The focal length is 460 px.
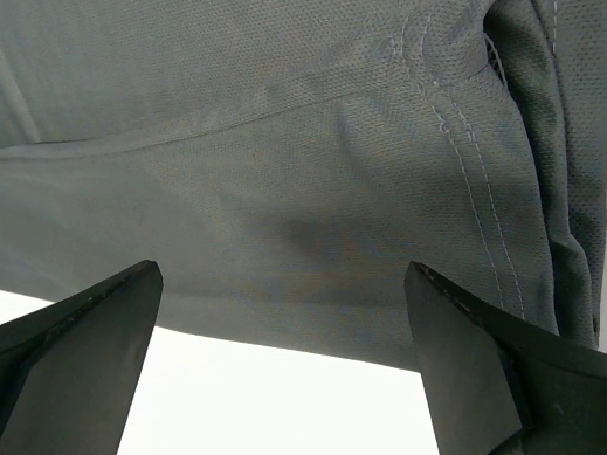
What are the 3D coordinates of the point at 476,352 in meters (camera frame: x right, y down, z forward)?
(0.035, 0.025, 0.092)

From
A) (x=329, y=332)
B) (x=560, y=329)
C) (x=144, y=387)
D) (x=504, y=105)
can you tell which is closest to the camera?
(x=504, y=105)

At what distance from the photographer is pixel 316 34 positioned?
15.4 centimetres

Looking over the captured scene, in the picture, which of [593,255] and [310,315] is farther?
[310,315]

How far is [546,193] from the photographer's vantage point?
13.6cm

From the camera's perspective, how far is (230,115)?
185 mm

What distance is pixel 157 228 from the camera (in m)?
0.238

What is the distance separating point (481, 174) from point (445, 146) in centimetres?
1.5

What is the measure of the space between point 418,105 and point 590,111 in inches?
1.92

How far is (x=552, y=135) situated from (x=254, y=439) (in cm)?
24.7

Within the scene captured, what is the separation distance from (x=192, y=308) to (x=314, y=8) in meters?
0.170

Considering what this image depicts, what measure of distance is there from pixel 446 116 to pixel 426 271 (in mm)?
51

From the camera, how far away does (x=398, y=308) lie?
18.9 cm

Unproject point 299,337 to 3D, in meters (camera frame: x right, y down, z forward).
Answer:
(-0.002, 0.054, 0.225)

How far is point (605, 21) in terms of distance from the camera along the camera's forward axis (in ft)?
0.381

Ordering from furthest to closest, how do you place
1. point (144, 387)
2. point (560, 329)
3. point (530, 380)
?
1. point (144, 387)
2. point (560, 329)
3. point (530, 380)

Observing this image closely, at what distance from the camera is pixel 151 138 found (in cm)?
21.1

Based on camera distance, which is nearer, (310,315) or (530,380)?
(530,380)

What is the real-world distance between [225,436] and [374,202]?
21.4 cm

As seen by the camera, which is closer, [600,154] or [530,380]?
[530,380]

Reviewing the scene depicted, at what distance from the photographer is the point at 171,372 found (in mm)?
301

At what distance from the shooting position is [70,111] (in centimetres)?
23.1

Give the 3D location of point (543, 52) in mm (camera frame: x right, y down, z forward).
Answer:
(66, -48, 123)
